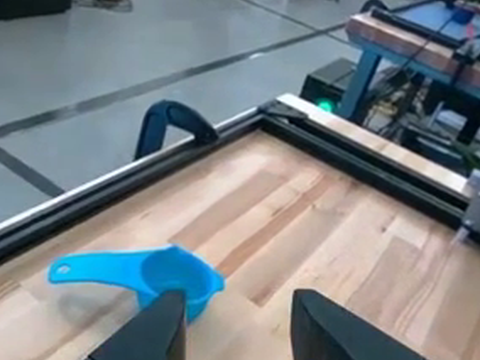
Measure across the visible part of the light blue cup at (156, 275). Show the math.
Physical size ≈ 11.6 cm
Edges: (78, 254), (214, 292)
Size in the image = sqrt((214 - 78)^2 + (292 - 254)^2) = 141 px
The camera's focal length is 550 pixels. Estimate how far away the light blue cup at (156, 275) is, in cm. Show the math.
Distance = focal length * physical size / size in the image = 550 * 11.6 / 141 = 45.2 cm
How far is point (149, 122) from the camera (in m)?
0.707
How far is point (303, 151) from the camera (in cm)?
78.3
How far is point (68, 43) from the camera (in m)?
3.199
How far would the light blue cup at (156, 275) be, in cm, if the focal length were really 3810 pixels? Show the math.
Distance = focal length * physical size / size in the image = 3810 * 11.6 / 141 = 313.4 cm
